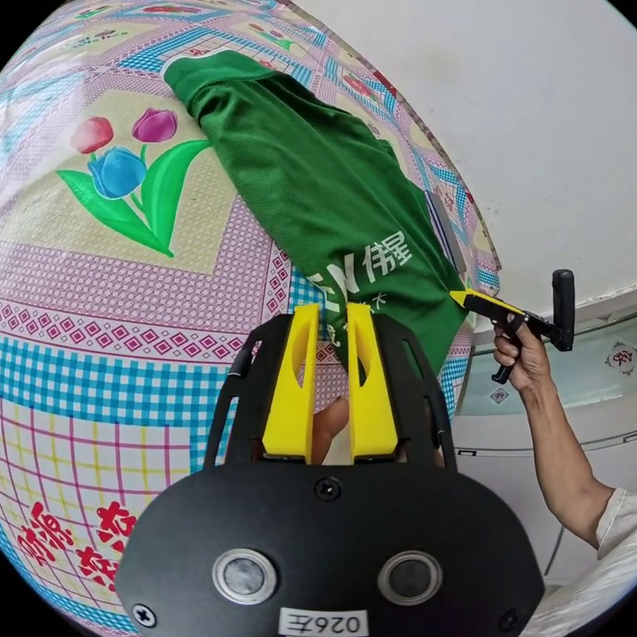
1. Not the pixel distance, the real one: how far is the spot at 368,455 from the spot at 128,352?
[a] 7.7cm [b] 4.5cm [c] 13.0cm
c
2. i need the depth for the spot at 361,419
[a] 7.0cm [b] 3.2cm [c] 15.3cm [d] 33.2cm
a
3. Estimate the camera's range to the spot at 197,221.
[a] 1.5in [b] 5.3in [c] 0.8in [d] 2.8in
b
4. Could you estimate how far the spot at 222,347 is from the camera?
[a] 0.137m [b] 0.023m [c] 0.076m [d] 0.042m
a
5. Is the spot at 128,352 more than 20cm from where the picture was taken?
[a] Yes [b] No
b
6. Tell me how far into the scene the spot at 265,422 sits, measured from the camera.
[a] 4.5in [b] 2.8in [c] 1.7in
b
